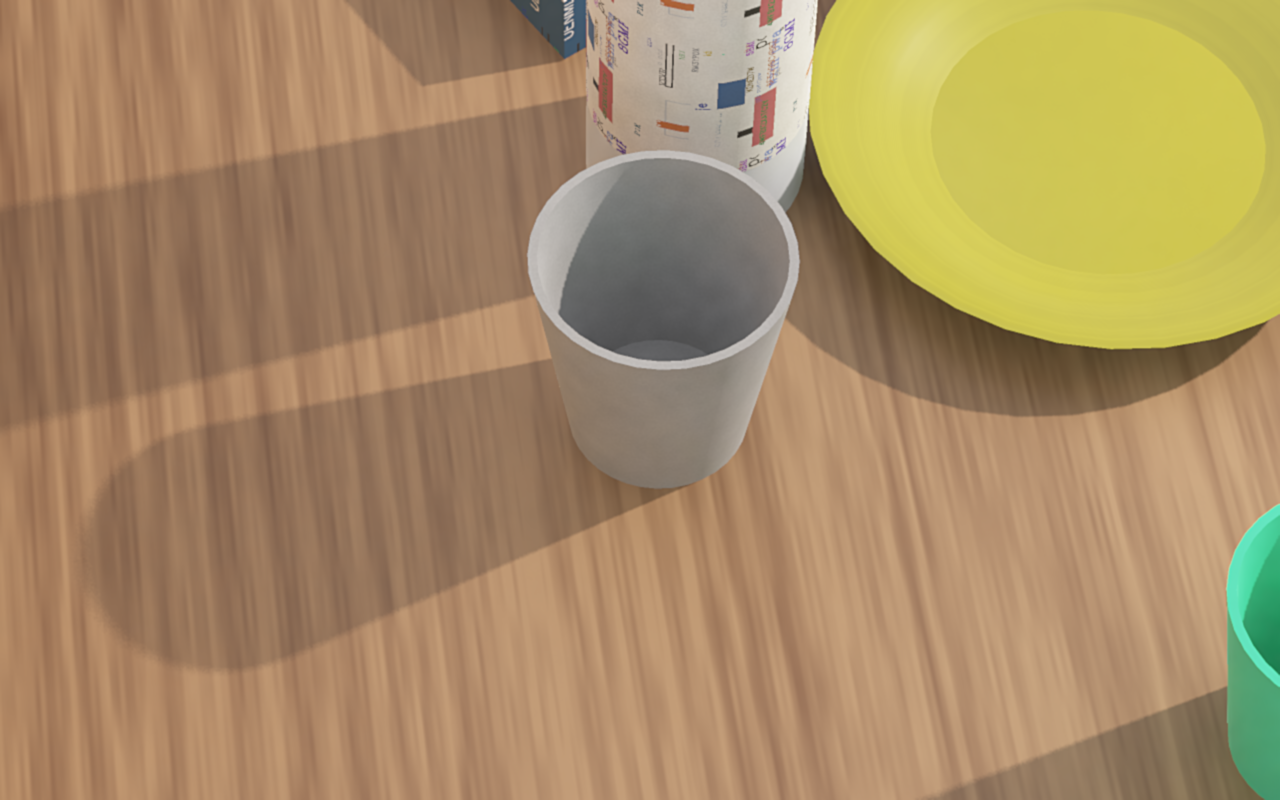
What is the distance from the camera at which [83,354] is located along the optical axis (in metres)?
1.302

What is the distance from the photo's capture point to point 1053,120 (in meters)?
1.359

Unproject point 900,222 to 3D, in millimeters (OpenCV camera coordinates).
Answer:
(89, -60, 1318)

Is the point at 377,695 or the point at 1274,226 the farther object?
the point at 1274,226

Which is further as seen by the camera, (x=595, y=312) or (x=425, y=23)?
(x=425, y=23)

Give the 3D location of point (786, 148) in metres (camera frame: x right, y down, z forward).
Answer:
(0.049, -0.085, 1.307)

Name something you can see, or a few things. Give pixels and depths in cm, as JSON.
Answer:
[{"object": "cup", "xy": [661, 297], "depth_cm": 128.9}]

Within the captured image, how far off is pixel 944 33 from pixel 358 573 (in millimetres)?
298

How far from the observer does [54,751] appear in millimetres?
1216

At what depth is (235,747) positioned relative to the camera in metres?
1.218

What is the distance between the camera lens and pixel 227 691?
122.9 centimetres

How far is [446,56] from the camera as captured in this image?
4.515 feet

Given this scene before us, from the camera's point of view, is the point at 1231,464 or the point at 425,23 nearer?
the point at 1231,464

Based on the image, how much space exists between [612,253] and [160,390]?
0.524ft

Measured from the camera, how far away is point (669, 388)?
47.54 inches

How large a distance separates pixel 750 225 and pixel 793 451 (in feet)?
0.275

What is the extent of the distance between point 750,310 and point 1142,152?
0.173 meters

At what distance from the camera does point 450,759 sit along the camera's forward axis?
47.90 inches
